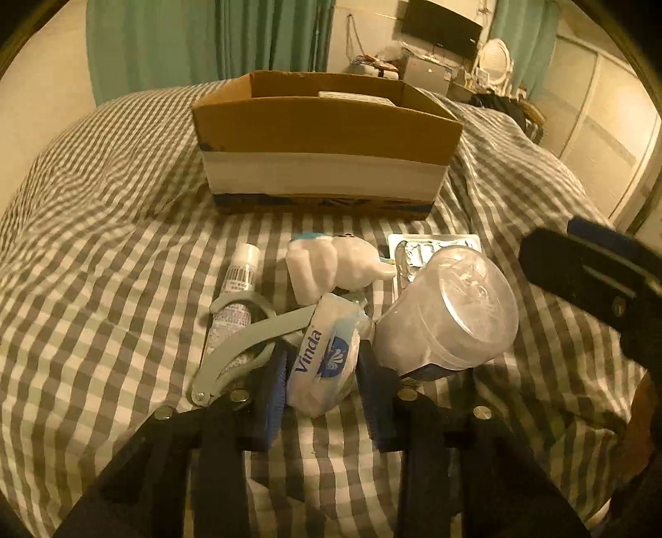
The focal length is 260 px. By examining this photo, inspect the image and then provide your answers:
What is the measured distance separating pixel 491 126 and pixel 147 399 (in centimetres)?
66.1

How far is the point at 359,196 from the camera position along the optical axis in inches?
8.30

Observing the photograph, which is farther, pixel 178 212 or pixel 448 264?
pixel 178 212

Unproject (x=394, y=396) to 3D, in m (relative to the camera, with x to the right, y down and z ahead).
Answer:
(0.026, 0.039, 0.080)

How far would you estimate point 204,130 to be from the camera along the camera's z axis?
0.154 meters

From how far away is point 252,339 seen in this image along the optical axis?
14.2 cm

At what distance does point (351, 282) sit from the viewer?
0.509ft

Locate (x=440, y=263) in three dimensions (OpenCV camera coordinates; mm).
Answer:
(55, -9, 109)

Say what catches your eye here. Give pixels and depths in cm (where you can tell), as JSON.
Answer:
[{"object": "white tube", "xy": [238, 275], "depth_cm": 16.6}, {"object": "white plush toy", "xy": [331, 264], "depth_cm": 14.8}, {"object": "checked bed cover", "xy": [104, 248], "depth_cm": 14.2}, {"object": "small tissue pack", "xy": [321, 364], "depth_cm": 10.3}, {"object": "clear round jar", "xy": [451, 306]}]

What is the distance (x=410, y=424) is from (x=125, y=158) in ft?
1.531

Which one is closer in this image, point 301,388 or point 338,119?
point 301,388

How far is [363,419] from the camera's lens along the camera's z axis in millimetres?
138

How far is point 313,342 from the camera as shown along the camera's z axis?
0.352 ft

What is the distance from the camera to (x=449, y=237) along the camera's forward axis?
20.8 centimetres

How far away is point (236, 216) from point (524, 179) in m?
0.322

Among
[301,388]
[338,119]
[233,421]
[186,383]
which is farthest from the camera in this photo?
[338,119]

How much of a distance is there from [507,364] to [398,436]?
12.5 centimetres

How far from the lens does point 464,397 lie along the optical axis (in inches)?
5.74
